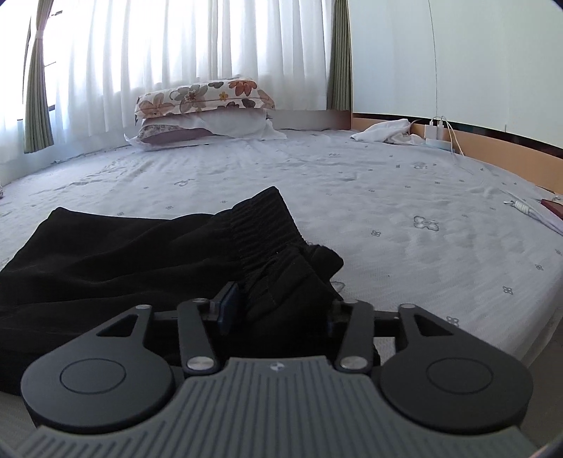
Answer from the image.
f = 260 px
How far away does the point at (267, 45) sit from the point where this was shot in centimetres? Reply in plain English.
The depth is 151.3 cm.
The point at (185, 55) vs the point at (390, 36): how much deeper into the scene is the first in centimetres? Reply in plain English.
Estimated 30.9 cm.
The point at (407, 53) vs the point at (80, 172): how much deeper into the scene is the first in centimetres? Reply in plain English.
by 18.6 cm
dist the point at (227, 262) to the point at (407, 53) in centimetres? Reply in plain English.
Approximately 140.3 cm.
